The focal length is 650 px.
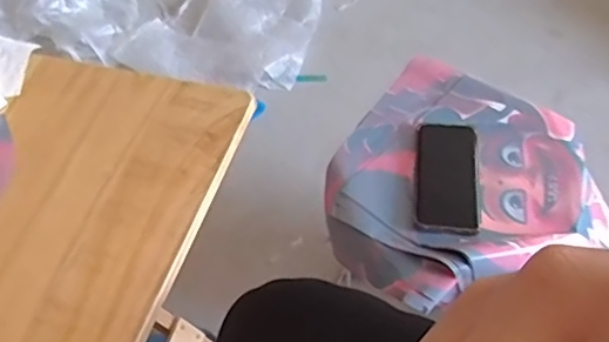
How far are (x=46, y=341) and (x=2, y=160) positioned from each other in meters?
0.243

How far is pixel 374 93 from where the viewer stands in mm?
1512

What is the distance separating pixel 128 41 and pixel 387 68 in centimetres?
61.5

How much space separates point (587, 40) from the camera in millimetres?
1404

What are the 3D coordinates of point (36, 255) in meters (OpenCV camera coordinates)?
(-0.281, 0.089, 0.684)

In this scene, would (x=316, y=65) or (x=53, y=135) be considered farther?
(x=316, y=65)

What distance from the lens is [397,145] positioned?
84.2 cm

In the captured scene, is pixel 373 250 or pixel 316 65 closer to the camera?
pixel 373 250

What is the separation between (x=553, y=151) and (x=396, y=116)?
0.203 metres

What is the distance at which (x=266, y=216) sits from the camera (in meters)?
1.262

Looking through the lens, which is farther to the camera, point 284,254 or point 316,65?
point 316,65

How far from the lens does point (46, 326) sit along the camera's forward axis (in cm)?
63.3

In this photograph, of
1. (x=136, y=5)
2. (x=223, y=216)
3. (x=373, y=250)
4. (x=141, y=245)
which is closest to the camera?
(x=141, y=245)

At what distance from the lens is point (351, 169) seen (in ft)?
2.697

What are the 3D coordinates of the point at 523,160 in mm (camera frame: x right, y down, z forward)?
(272, -13, 808)

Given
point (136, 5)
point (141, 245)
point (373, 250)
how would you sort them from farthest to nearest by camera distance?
point (136, 5), point (373, 250), point (141, 245)

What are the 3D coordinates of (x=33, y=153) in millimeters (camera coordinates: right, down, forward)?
(-314, -20, 755)

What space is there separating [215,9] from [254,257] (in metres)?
0.695

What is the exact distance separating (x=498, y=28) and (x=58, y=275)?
3.654ft

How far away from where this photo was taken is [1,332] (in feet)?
2.071

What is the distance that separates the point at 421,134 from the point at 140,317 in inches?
16.47

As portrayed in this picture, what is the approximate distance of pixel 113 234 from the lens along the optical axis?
0.690 meters

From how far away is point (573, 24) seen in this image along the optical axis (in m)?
1.420
